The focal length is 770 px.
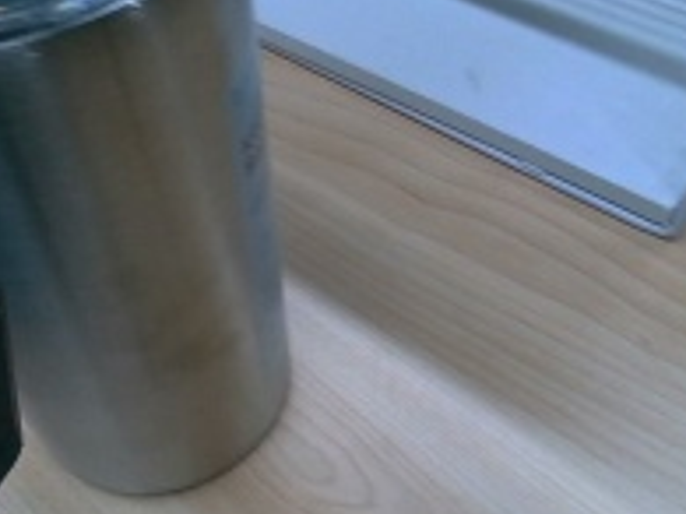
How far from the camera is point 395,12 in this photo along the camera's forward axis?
0.36 m

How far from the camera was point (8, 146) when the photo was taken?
12.5cm

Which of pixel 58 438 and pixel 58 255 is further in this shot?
pixel 58 438

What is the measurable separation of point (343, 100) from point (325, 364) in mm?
134

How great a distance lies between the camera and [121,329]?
0.17m

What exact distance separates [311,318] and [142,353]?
0.10m

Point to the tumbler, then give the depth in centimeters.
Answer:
[65, 160], 13.1 centimeters

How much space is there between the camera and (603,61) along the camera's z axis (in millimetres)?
334

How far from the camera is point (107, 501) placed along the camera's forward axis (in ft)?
0.77

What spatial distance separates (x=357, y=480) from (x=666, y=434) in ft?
0.32

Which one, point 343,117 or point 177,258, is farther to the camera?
point 343,117

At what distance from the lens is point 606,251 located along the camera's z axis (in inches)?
11.44

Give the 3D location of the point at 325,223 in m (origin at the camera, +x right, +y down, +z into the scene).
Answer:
(-0.007, -0.013, 0.300)

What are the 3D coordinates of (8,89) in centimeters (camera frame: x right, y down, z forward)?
(-5.2, -2.6, 11.7)

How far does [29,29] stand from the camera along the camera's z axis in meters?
0.11

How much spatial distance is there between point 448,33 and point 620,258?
5.13 inches

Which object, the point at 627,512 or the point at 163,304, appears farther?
the point at 627,512

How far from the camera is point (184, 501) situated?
0.23m
